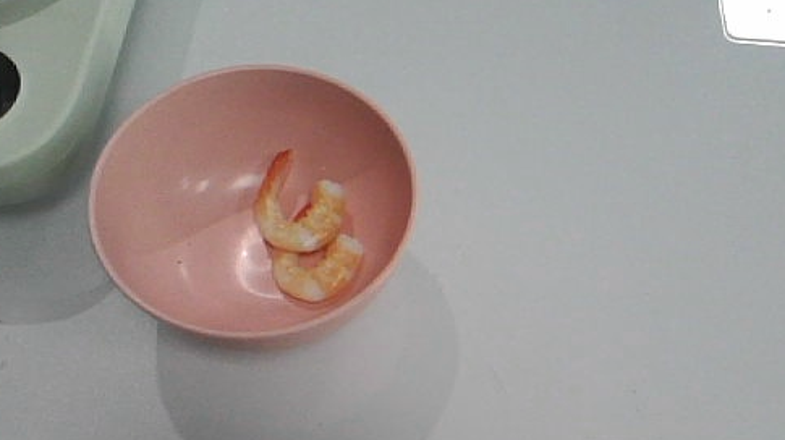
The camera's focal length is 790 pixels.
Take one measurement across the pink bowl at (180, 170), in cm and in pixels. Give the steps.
Actual size ≈ 13.2 cm
Edge pixels: (91, 204), (413, 204)
Size in pixels = 413 − 91 = 322 px
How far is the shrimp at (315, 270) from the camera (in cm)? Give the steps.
Actual size ≈ 3.9 cm
Edge pixels: (276, 280), (360, 261)
Size in pixels = √((360 − 276)² + (280 − 261)²) = 86 px
Distance from the camera = focal length × actual size ÷ size in pixels = 790 × 3.9 ÷ 86 = 35.8 cm
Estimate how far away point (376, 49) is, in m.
0.442
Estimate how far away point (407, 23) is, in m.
0.451
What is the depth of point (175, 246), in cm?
36.4
